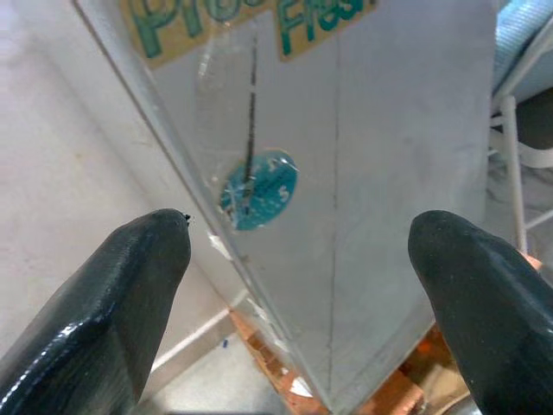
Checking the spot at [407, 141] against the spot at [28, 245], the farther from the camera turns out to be the spot at [28, 245].
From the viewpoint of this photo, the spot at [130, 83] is 21.3 cm away.
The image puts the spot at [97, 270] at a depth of 6.5 cm.
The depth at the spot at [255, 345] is 79.9 cm.
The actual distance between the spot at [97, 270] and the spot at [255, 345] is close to 79.3 cm.
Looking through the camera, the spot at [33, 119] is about 60.1 cm away.
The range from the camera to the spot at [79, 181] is 67.7 cm.
